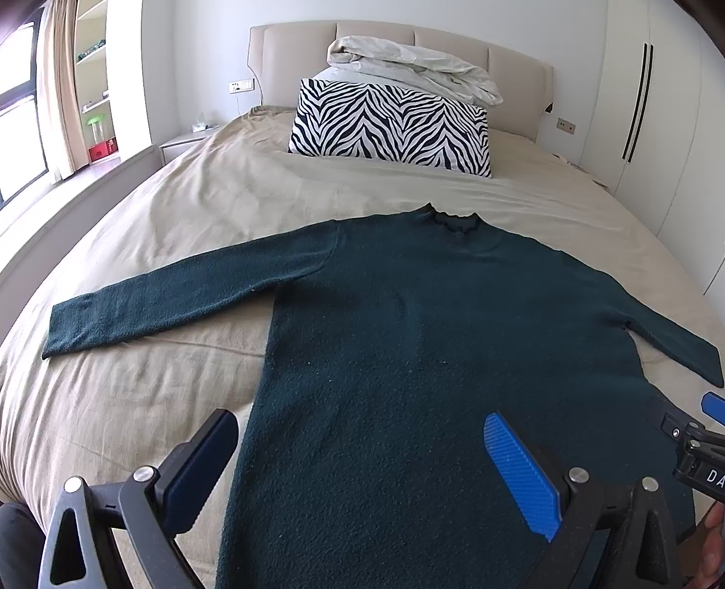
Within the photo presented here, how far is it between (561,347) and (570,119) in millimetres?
2335

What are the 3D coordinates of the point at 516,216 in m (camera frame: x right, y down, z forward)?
(0.325, -0.170, 0.562)

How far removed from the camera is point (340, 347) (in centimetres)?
28.8

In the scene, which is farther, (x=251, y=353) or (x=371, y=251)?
(x=371, y=251)

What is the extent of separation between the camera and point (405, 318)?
320mm

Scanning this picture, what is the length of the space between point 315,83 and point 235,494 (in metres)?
1.01

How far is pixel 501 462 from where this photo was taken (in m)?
0.09

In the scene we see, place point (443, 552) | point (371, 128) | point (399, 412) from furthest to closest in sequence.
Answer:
point (371, 128), point (399, 412), point (443, 552)

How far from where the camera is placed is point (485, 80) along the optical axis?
31.39 inches

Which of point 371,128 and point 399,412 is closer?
point 399,412

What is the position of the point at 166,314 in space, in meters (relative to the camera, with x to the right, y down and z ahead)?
(-0.225, 0.018, 0.292)

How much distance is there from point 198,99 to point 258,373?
2311 millimetres

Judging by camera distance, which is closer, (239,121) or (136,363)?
(136,363)

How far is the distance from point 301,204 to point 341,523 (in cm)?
49.0

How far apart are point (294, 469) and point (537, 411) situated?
223 millimetres

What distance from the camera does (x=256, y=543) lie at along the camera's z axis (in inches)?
5.63

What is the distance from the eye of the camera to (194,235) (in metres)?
0.43

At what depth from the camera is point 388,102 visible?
75.1 cm

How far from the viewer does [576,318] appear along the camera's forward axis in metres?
0.33

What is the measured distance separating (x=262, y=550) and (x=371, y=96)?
0.98 meters

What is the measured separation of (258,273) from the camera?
362 mm

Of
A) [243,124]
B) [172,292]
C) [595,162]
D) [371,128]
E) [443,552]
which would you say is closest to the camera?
[443,552]

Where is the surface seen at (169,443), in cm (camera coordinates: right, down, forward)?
(-16.4, 12.2, 19.1)
